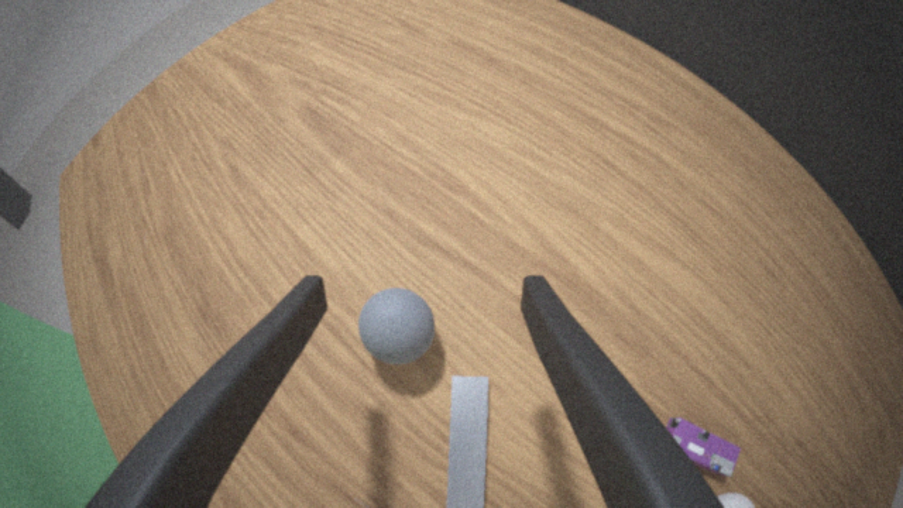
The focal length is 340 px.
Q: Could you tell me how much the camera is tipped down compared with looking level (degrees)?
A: 65
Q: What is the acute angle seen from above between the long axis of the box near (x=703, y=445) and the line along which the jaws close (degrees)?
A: 32
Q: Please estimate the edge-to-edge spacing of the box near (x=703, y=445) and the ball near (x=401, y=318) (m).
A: 0.154
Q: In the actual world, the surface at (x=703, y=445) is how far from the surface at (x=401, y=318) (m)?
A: 0.199
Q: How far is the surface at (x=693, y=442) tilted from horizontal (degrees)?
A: 0
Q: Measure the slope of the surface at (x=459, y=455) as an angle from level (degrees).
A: 0
